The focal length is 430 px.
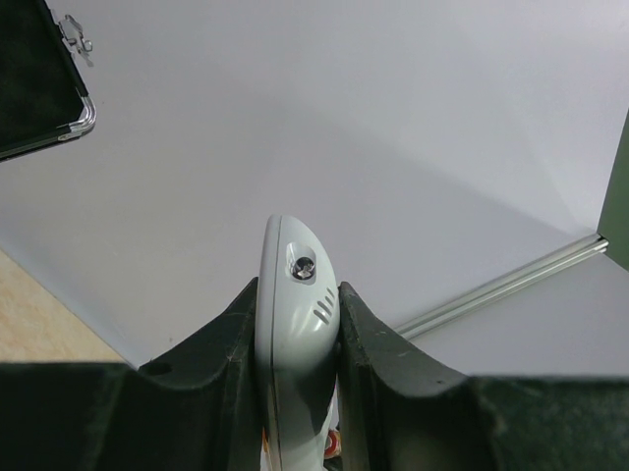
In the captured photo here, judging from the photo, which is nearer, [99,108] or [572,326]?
[99,108]

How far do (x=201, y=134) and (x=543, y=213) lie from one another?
2.237ft

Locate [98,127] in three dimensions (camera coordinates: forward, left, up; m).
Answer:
(0.448, 0.233, 0.117)

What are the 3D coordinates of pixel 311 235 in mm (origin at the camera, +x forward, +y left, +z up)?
(111, 1, 0)

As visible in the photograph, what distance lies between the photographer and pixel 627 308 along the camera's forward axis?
85.5 cm

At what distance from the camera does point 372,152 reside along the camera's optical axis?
607 millimetres

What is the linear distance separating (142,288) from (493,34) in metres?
0.60

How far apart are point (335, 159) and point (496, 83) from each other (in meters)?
0.26

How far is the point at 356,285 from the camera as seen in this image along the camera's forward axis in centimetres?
76.9

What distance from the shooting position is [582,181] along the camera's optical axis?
824 millimetres

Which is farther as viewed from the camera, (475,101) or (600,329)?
(600,329)

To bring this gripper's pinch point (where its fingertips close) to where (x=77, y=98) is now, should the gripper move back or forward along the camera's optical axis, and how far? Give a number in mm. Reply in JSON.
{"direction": "forward", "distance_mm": 103}

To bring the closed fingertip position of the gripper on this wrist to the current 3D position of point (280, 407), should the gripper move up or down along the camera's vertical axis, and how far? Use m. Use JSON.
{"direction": "down", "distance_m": 0.020}

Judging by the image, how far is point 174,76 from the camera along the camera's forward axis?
1.458 ft

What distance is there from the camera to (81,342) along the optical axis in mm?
548

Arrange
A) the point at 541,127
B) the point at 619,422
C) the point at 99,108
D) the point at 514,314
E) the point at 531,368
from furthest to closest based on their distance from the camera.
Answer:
the point at 514,314, the point at 531,368, the point at 541,127, the point at 99,108, the point at 619,422

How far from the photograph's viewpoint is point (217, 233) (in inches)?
23.17

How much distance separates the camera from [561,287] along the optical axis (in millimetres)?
914

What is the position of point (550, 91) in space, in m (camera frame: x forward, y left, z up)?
(0.660, -0.363, 0.222)

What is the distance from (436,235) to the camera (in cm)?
76.8

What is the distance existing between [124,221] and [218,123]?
0.570ft

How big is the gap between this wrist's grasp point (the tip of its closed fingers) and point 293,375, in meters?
0.06

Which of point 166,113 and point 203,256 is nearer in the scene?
point 166,113

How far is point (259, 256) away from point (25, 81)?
1.402 ft

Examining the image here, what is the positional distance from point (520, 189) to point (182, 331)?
2.095 feet

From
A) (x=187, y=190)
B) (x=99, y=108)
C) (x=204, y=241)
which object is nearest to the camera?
(x=99, y=108)

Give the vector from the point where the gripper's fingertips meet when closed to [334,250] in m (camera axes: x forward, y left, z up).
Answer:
(0.546, -0.037, -0.005)
